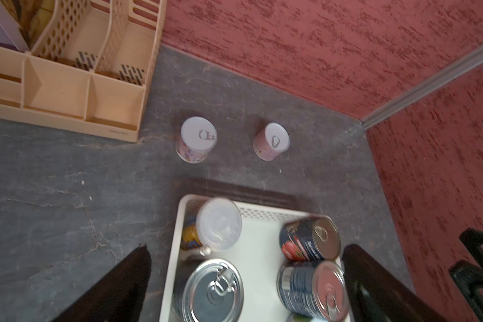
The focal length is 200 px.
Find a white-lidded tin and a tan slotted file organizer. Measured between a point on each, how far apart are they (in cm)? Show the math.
White-lidded tin: at (197, 139), depth ≈ 41.6 cm
Tan slotted file organizer: at (77, 86), depth ≈ 35.6 cm
Gap in the image plane ≈ 21.3 cm
Depth gap = 41.6 - 35.6 = 6.0 cm
Total distance = √(gap in the image plane² + depth gap²) = √(21.3² + 6.0²) = 22.1 cm
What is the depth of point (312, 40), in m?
0.586
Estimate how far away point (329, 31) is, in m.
0.565
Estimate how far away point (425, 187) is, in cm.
68.4
